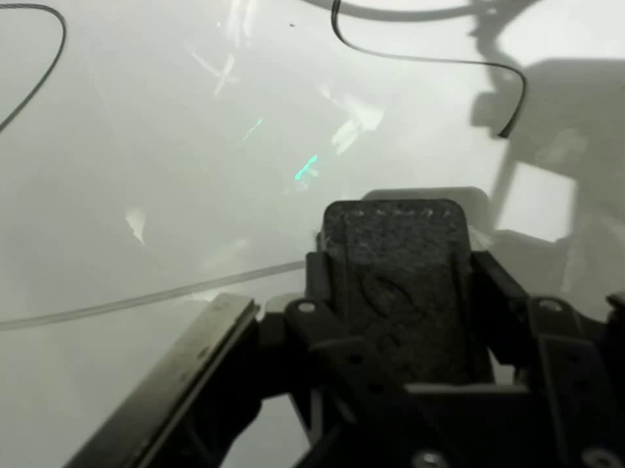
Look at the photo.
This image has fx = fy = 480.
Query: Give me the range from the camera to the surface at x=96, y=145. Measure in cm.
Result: ~20.1 cm
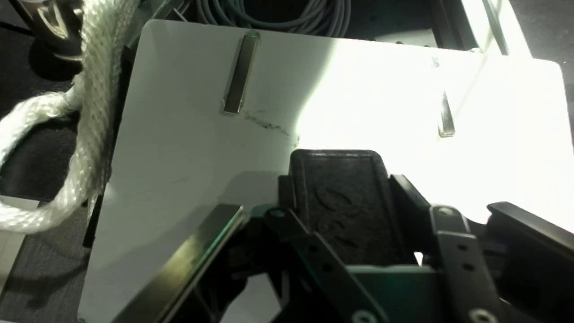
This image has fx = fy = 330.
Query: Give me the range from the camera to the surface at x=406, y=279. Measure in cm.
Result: ~9.3 cm
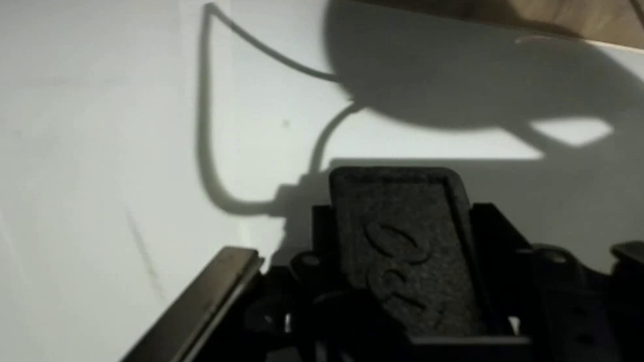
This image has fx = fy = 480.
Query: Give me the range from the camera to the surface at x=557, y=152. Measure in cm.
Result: ~31.2 cm
